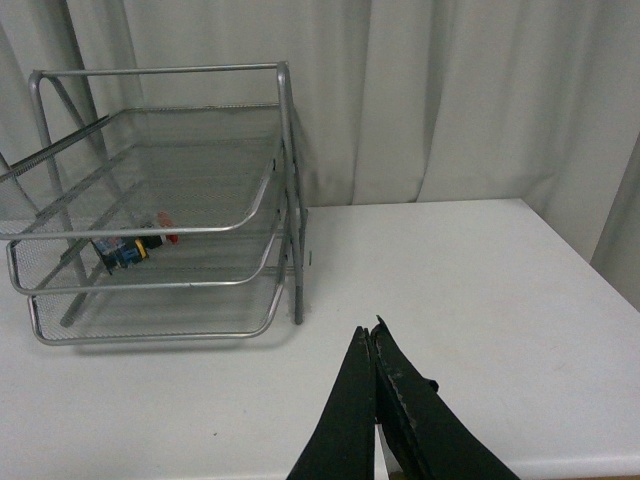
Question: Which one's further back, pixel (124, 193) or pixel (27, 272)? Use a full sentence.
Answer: Of pixel (124, 193) and pixel (27, 272), the more distant from the viewpoint is pixel (124, 193).

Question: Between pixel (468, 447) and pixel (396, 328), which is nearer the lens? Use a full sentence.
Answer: For pixel (396, 328) versus pixel (468, 447), closer to the camera is pixel (468, 447).

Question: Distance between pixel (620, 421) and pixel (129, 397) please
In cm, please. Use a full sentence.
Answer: The distance of pixel (620, 421) from pixel (129, 397) is about 45.3 centimetres.

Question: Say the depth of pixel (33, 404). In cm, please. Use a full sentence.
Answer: In this image, the depth of pixel (33, 404) is roughly 38.3 centimetres.

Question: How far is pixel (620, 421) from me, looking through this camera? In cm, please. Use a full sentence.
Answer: Pixel (620, 421) has a depth from the camera of 34.9 centimetres.

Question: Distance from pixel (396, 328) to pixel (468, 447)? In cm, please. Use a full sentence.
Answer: Going straight from pixel (468, 447) to pixel (396, 328) covers 40.2 centimetres.

